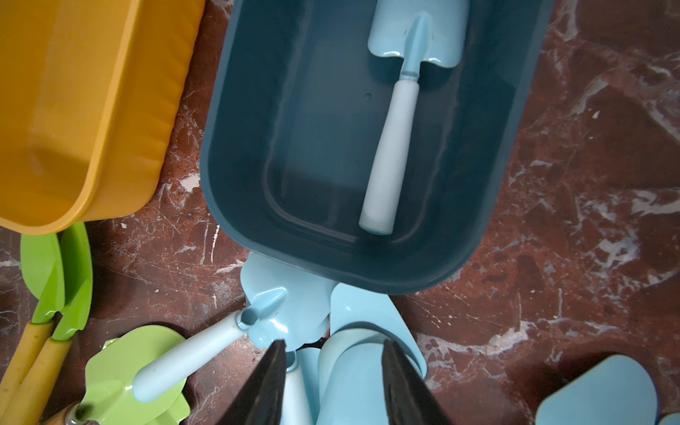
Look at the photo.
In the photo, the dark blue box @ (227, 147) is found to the left of the gripper.
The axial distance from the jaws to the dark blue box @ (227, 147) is 9.4 cm.
